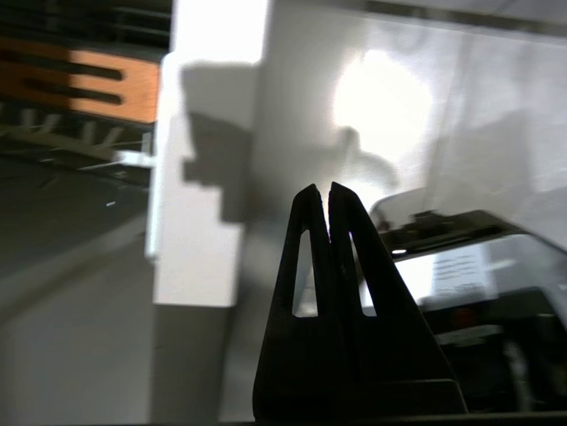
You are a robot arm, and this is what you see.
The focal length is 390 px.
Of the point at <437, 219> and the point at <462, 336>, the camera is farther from the point at <437, 219>.
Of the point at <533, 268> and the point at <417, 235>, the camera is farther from the point at <417, 235>.
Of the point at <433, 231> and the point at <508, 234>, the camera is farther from the point at <433, 231>.
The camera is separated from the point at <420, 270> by 64.7 cm.
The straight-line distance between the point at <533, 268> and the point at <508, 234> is 6.6 cm.
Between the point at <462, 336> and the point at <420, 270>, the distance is 12.5 cm.
